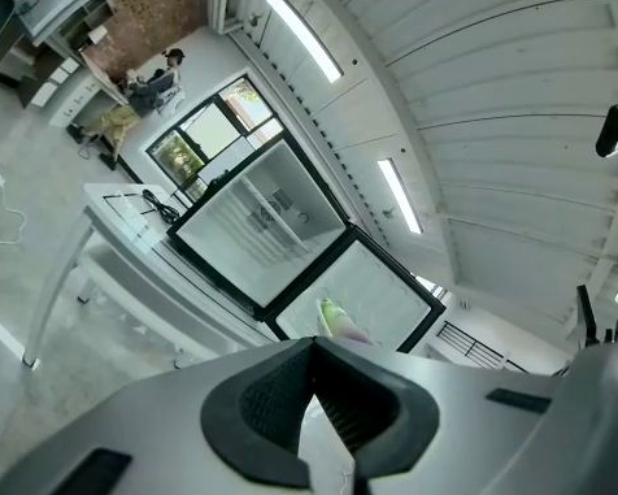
Range to the fridge @ x=253, y=217?
Answer:
0.80 m
From where this photo was taken, how far away is the spot at x=413, y=174?
Answer:
2.38 m
Estimate the depth separation of the spot at x=243, y=114 relative to the spot at x=431, y=208.
Answer:
0.78 m
Does the spot at x=161, y=213 appear closer to the camera than the spot at x=482, y=292 in this picture? (Y/N)
Answer:
Y
Which one is more in the foreground, the spot at x=360, y=215 or the spot at x=281, y=159?
Answer:
the spot at x=281, y=159
